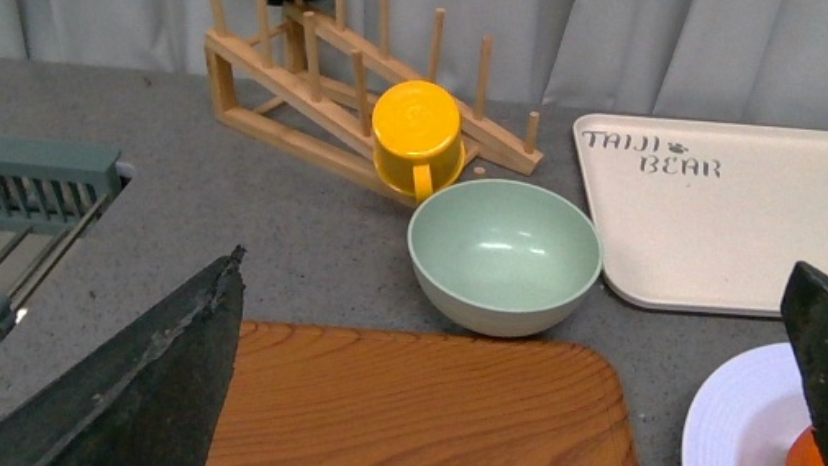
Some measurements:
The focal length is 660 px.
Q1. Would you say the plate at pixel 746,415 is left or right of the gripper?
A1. right

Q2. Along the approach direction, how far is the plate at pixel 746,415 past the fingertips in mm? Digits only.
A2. 183

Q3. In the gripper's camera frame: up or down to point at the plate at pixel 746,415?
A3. down

